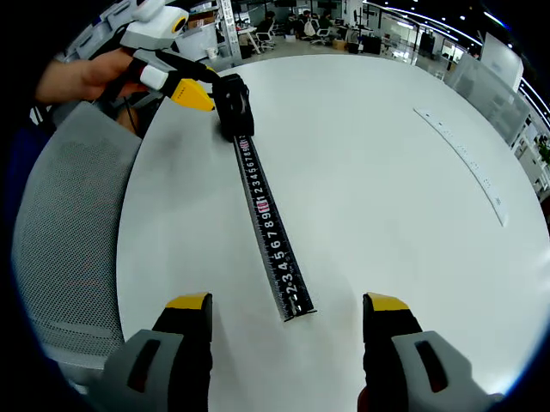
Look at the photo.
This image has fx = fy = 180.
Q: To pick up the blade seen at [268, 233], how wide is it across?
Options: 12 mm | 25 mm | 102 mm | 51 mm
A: 25 mm
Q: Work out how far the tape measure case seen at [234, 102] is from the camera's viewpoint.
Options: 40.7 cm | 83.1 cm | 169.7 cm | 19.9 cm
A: 19.9 cm
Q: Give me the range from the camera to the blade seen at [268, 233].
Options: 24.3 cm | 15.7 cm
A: 15.7 cm
